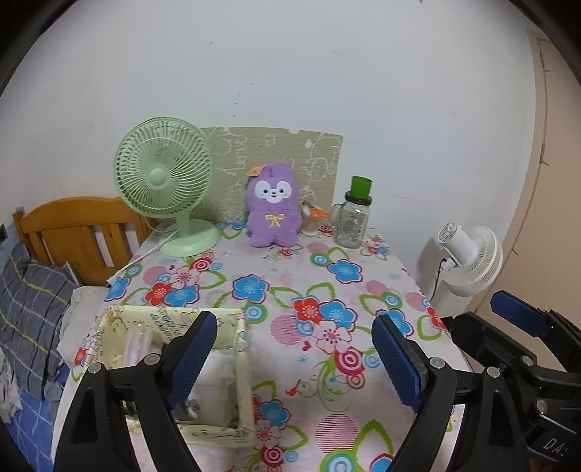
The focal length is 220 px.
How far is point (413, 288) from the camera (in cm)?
46.8
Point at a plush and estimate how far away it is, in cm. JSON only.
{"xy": [273, 207], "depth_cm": 53.0}
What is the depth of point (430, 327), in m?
0.37
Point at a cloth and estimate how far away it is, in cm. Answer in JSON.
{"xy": [290, 283], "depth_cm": 45.7}
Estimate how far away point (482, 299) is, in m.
0.97
